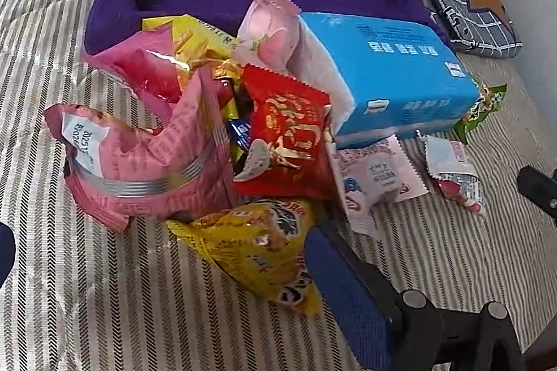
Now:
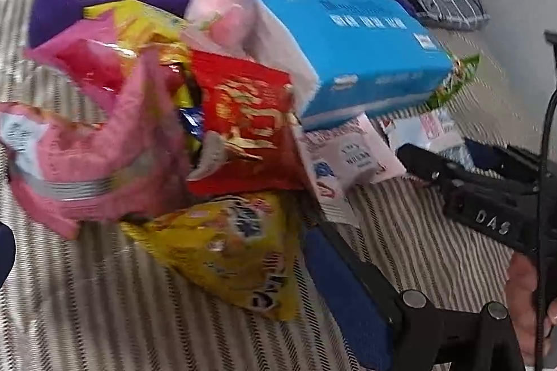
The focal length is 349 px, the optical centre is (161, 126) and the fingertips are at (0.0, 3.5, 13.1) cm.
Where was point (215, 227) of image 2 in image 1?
[260, 224]
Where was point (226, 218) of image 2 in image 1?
[269, 217]
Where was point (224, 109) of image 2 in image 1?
[272, 121]
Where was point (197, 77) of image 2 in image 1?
[248, 91]
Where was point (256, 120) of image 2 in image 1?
[298, 133]
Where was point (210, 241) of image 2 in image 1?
[257, 236]
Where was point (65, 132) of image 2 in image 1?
[124, 135]
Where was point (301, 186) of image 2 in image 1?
[331, 197]
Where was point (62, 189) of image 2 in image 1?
[118, 187]
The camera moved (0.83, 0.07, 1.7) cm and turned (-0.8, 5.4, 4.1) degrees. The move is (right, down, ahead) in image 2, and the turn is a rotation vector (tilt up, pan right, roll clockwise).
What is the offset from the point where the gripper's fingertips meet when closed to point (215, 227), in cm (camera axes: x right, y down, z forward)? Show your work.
In image 1: (260, 224)
Lens distortion: too large to triangulate
Depth by eye ≈ 12.2 cm
Right of the camera ≈ 2.0 cm
Down from the camera ≈ 3.7 cm
From the fingertips = (right, down, depth) − fingertips = (2.0, 3.7, 12.2) − (0.0, 3.5, 13.1) = (2.0, 0.2, -0.9) cm
Is that point where the fingertips would close? yes
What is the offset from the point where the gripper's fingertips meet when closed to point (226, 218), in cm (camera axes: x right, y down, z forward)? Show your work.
In image 1: (269, 217)
Lens distortion: too large to triangulate
Depth by eye ≈ 12.3 cm
Right of the camera ≈ 2.4 cm
Down from the camera ≈ 3.4 cm
From the fingertips = (right, down, depth) − fingertips = (2.4, 3.4, 12.3) − (0.0, 3.5, 13.1) = (2.4, -0.1, -0.8) cm
Is that point where the fingertips would close? maybe
